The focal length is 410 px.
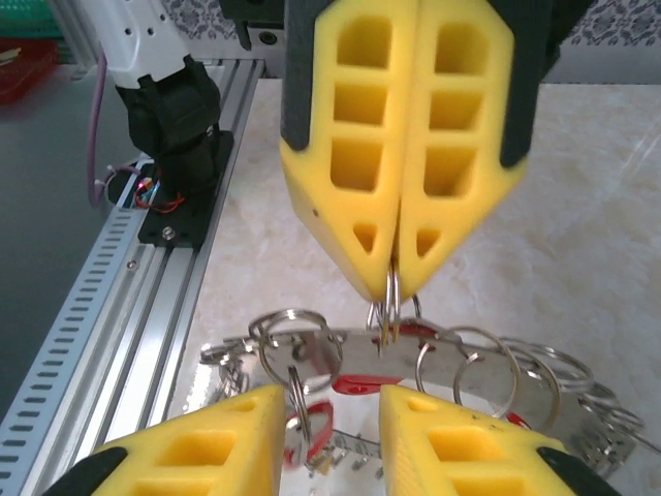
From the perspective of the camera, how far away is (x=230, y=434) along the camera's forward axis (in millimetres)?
70

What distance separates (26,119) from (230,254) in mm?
424

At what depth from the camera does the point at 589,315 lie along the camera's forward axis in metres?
0.384

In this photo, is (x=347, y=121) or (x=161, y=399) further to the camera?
(x=161, y=399)

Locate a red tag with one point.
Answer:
(356, 386)

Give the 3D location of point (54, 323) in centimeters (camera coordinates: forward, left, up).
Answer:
(38.0, 26.2, -6.8)

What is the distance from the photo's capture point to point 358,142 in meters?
0.083

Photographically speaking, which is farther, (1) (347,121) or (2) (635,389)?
(2) (635,389)

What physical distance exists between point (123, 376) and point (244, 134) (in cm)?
34.9

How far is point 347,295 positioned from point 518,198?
0.249 metres

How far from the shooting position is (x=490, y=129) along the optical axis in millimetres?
82

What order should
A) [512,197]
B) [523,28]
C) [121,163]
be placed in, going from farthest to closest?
[121,163]
[512,197]
[523,28]

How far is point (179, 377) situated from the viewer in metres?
0.348

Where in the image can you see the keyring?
(417, 372)

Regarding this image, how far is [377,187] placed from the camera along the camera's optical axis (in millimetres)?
84

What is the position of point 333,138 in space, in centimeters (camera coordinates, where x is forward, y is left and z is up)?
(8.2, 0.0, 2.3)

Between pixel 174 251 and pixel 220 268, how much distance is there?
0.195ft

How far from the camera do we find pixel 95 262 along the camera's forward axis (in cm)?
42.5

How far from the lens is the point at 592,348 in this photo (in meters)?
0.363
